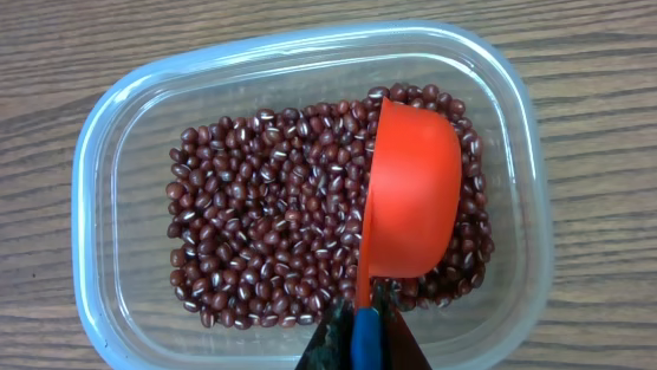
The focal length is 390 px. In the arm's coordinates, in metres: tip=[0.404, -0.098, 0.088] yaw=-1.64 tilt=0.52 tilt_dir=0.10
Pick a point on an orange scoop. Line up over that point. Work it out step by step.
Orange scoop: at (395, 252)
Going straight down, the gripper lands at: (389, 284)
Gap right in the image ≈ 0.004 m
Gap up in the image ≈ 0.016 m
Image right, in the arm's axes = (cos(yaw), sin(yaw)) = (cos(-1.64), sin(-1.64)) = (-0.069, -0.998)
Image up, in the arm's axes = (-sin(yaw), cos(yaw)) = (0.998, -0.069)
Move = gap right × image right + gap up × image up = 0.004 × (-0.069, -0.998) + 0.016 × (0.998, -0.069) = (0.016, -0.005) m
Goal = tip + move = (0.404, -0.098) + (0.016, -0.005) = (0.420, -0.103) m
Length of the move = √(0.016² + (-0.005)²) = 0.017 m
Lined up before moving (within 0.02 m)? 0.017 < 0.02, so yes
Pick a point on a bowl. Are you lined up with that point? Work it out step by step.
Bowl: at (258, 70)
Going straight down, the gripper lands at: (389, 284)
Gap right in the image ≈ -0.046 m
Gap up in the image ≈ 0.079 m
Image right, in the arm's axes = (cos(yaw), sin(yaw)) = (cos(-1.64), sin(-1.64)) = (-0.069, -0.998)
Image up, in the arm's axes = (-sin(yaw), cos(yaw)) = (0.998, -0.069)
Move = gap right × image right + gap up × image up = -0.046 × (-0.069, -0.998) + 0.079 × (0.998, -0.069) = (0.082, 0.040) m
Goal = tip + move = (0.404, -0.098) + (0.082, 0.040) = (0.486, -0.058) m
Length of the move = √(0.082² + 0.040²) = 0.091 m
Lined up (within 0.02 m)? 0.091 ≥ 0.02, so no
